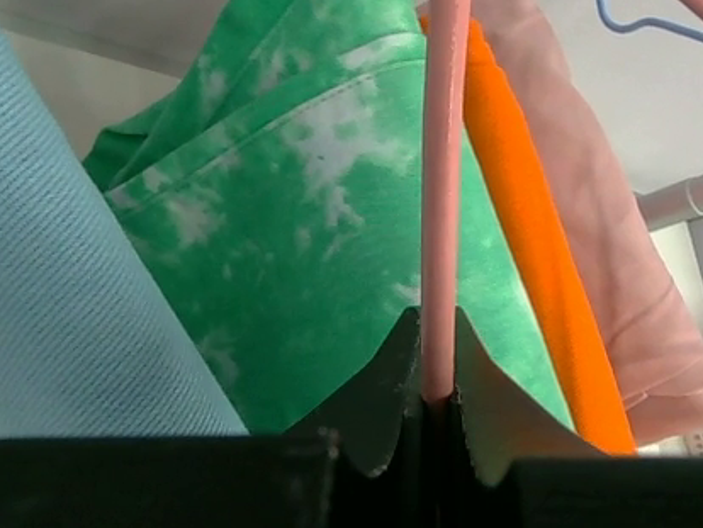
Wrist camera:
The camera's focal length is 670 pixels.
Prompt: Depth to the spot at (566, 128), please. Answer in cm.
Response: Roughly 31.1 centimeters.

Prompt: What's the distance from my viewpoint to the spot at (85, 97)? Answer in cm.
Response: Roughly 44.6 centimeters.

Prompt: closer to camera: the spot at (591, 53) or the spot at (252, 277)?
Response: The spot at (252, 277).

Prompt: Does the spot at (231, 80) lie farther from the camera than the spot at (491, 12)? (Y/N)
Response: N.

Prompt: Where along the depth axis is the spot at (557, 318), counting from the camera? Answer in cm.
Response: Roughly 24.6 centimeters.

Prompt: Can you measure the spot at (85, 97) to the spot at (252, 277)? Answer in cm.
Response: Roughly 25.9 centimeters.

